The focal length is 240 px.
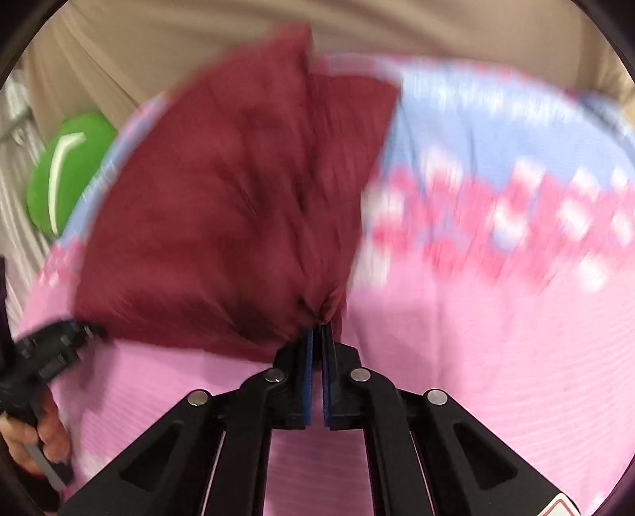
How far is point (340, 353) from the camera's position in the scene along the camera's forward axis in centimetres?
9.4

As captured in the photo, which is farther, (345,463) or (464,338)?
(464,338)

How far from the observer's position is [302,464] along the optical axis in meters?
0.100

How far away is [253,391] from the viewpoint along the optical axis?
0.069 m

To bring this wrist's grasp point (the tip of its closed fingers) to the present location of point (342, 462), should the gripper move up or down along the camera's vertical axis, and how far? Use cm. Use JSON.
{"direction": "down", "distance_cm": 6.5}

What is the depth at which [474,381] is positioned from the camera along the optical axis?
11.0cm

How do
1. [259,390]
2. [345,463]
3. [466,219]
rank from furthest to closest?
[466,219] > [345,463] > [259,390]

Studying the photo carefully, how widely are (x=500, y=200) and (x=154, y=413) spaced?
32.7cm

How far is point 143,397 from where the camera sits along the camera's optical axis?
132 mm

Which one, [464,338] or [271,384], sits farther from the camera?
[464,338]

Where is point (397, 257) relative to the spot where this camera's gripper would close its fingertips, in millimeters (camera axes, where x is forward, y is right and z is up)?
(34, 52, 44)

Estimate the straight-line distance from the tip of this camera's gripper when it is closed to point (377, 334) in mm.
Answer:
32

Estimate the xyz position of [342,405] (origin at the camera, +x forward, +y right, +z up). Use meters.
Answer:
(0.069, 0.007, -0.043)

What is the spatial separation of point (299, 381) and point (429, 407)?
0.045m

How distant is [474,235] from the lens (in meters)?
0.161

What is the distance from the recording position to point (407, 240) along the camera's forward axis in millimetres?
171

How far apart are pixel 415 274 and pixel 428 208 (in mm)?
64

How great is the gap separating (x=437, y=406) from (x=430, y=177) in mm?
186

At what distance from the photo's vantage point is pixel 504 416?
0.306 feet

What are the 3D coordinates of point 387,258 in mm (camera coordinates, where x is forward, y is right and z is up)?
(163, 46, 7)

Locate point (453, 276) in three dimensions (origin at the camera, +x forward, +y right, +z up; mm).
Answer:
(147, 89, -6)

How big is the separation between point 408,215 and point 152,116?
1.684 ft

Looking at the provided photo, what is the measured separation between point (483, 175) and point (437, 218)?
73 mm

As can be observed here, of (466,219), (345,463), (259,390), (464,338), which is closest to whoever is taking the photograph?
(259,390)

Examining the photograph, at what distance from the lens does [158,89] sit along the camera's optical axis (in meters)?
0.335

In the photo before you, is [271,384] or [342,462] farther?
[342,462]

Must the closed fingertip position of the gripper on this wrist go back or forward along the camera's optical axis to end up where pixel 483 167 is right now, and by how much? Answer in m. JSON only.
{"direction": "forward", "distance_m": 0.049}
